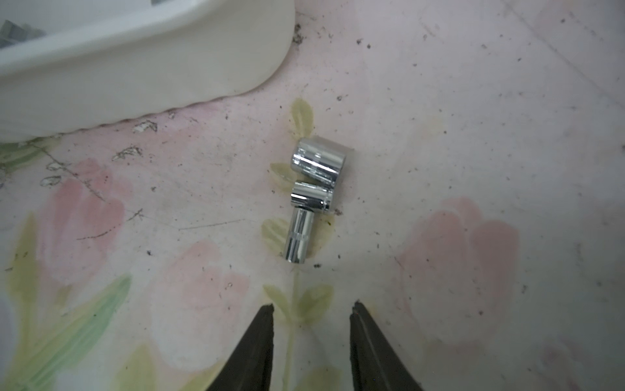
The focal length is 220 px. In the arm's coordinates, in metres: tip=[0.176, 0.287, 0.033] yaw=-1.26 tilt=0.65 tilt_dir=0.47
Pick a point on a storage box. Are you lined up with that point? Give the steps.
Storage box: pixel (135, 75)
Going straight down, the gripper lands at: (315, 302)
Gap right in the image ≈ -0.072 m
Gap up in the image ≈ 0.094 m
Image right, in the arm's axes = (cos(yaw), sin(yaw)) = (cos(-1.26), sin(-1.26)) = (0.306, -0.952)
Image up, in the arm's axes = (-sin(yaw), cos(yaw)) = (0.952, 0.306)
Move = gap right · image right + gap up · image up = -0.072 · (0.306, -0.952) + 0.094 · (0.952, 0.306) = (0.067, 0.097) m
Target = tip + move = (0.176, 0.287) + (0.067, 0.097) = (0.243, 0.384) m
Length of the move = √(0.067² + 0.097²) = 0.118 m
Lined up (within 0.02 m)? 0.118 ≥ 0.02, so no
